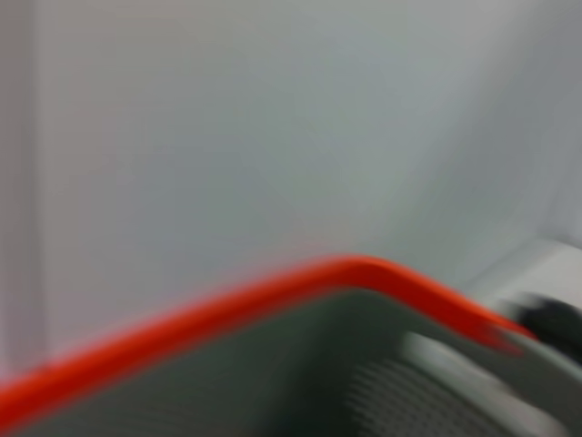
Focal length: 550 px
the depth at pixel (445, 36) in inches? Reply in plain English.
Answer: Roughly 16.4 in.
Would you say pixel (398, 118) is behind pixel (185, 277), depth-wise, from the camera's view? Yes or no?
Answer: yes
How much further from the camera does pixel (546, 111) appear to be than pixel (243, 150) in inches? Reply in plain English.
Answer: Pixel (546, 111) is 11.9 in farther back.
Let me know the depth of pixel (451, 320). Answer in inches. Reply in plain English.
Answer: 14.9 in.
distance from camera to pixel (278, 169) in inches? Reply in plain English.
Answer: I'd estimate 14.0 in.
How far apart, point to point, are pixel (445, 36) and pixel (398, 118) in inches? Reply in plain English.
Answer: 2.7 in or so.
